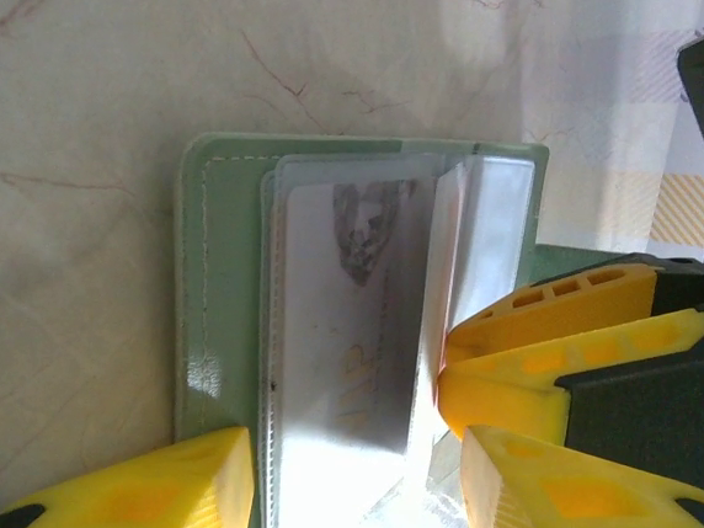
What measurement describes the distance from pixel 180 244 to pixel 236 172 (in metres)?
0.015

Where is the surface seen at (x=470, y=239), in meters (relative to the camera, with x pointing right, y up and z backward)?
(0.038, 0.008, -0.157)

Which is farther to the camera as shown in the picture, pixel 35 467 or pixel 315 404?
pixel 315 404

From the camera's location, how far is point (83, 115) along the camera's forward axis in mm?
64

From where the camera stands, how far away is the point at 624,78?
12.15 inches

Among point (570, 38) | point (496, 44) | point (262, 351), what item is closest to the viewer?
point (262, 351)

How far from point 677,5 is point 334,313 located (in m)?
0.475

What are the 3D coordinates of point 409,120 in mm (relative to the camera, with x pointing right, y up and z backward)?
(15, 37, -125)

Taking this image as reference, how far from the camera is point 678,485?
0.065 metres

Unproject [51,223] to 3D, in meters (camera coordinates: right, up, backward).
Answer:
(-0.040, 0.005, -0.063)

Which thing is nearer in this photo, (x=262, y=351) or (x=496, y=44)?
(x=262, y=351)

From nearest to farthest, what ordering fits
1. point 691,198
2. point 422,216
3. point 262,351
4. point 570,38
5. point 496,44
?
point 262,351, point 422,216, point 496,44, point 570,38, point 691,198

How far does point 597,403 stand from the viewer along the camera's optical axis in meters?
0.096

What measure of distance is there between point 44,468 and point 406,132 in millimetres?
103

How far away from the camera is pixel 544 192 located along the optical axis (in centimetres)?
22.5

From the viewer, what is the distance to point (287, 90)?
0.298 ft

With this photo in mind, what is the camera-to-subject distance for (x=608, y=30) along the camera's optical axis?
0.258m

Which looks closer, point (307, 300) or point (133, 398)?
point (133, 398)

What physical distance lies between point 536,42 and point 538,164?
45 millimetres

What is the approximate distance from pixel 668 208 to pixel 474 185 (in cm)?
60.7

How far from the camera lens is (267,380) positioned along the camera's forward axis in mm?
94

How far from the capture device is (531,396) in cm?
10.2

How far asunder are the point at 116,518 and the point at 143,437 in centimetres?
2.0
